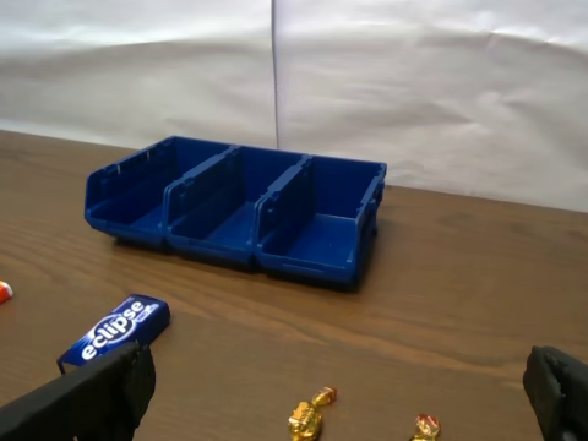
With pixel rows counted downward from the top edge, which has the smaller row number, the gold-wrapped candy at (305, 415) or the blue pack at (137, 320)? the blue pack
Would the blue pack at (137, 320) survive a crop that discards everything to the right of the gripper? yes
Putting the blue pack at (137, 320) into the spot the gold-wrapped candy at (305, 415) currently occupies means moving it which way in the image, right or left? right
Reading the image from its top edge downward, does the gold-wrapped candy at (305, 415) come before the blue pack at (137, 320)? no
